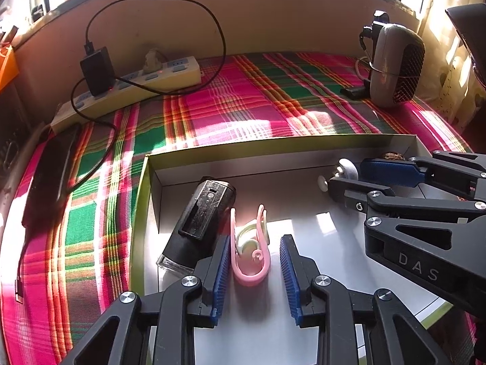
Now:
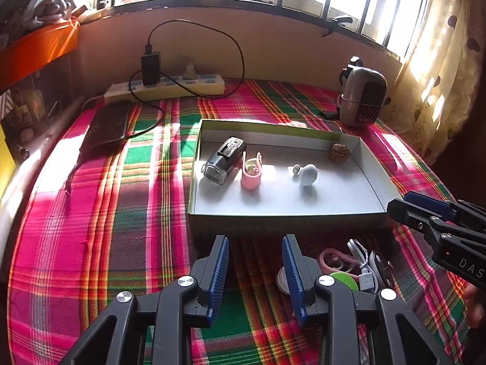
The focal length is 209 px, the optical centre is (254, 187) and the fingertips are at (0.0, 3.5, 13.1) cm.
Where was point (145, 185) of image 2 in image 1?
[92, 285]
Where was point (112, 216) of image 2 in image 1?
[68, 335]
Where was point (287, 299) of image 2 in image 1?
out of view
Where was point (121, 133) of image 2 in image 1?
[58, 190]
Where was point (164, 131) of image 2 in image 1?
[113, 169]
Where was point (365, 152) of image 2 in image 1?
[425, 157]
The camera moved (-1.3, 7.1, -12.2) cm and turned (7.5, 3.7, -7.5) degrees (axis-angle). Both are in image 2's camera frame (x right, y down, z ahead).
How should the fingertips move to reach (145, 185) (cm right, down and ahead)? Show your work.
Match in image 1: (92, 285)
Lens distortion: too large to triangulate
Depth by eye ≈ 21.0 cm
Right of the camera ≈ -12.0 cm
Down from the camera ≈ -0.3 cm
Offset = (right, down, depth) - fingertips = (-12.0, -0.3, 21.0) - (0.0, 3.5, 13.1) = (-12.0, -3.8, 7.9) cm
Between the fingers? no
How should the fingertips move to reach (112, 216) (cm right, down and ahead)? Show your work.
Match in image 1: (68, 335)
Lens distortion: too large to triangulate
Depth by eye ≈ 17.5 cm
Right of the camera ≈ -14.4 cm
Down from the camera ≈ 2.9 cm
Offset = (right, down, depth) - fingertips = (-14.4, 2.9, 17.5) - (0.0, 3.5, 13.1) = (-14.4, -0.6, 4.4) cm
Between the fingers? no
